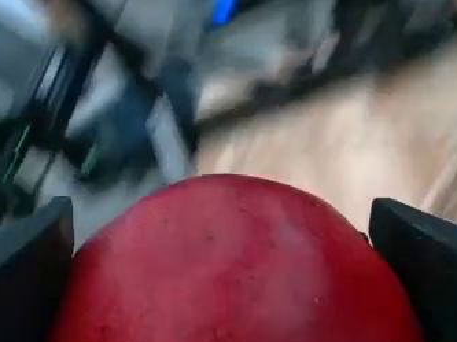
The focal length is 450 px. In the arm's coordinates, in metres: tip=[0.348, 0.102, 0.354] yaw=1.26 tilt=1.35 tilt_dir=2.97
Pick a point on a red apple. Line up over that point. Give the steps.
Red apple: pixel (232, 287)
Spot straight below the gripper: below the picture
Error right in the picture ≈ 0.006 m
Error up in the picture ≈ -0.033 m (measured parallel to the ground, though from here the point appears above the landing spot)
Picture right, in the arm's axes = (cos(yaw), sin(yaw)) = (cos(1.26), sin(1.26)) = (0.306, 0.952)
Picture up, in the arm's axes = (-sin(yaw), cos(yaw)) = (-0.952, 0.306)
Move = error right × picture right + error up × picture up = 0.006 × (0.306, 0.952) + (-0.033) × (-0.952, 0.306) = (0.033, -0.004) m
Goal = tip + move = (0.348, 0.102) + (0.033, -0.004) = (0.381, 0.098) m
Distance to move = √(0.033² + (-0.004)²) = 0.033 m
Lined up to begin with (within 0.02 m)? 0.033 ≥ 0.02, so no
